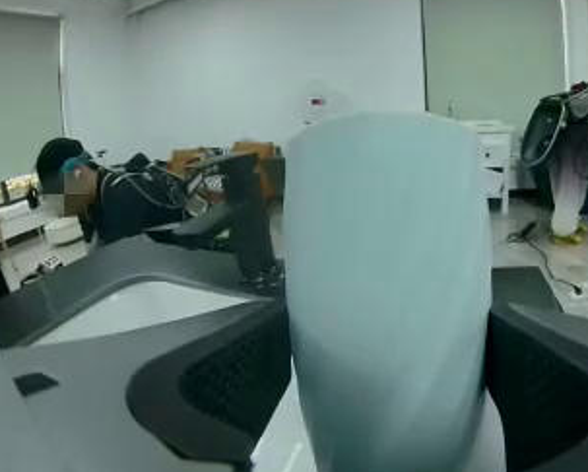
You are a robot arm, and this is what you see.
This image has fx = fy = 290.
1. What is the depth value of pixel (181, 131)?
Pixel (181, 131) sits about 3974 millimeters away.
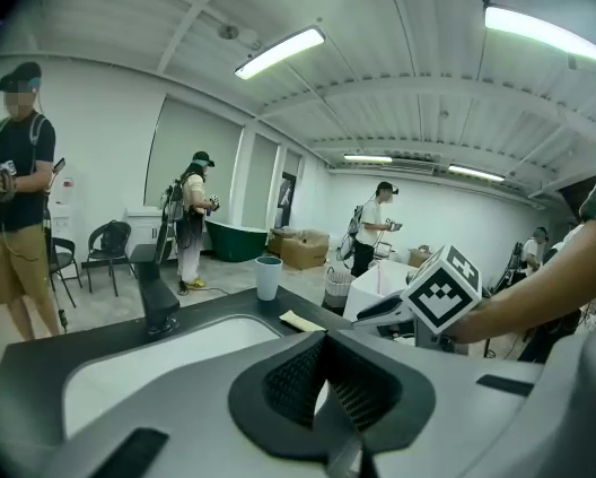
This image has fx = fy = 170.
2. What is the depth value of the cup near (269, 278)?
The cup near (269, 278) sits about 506 millimeters away.
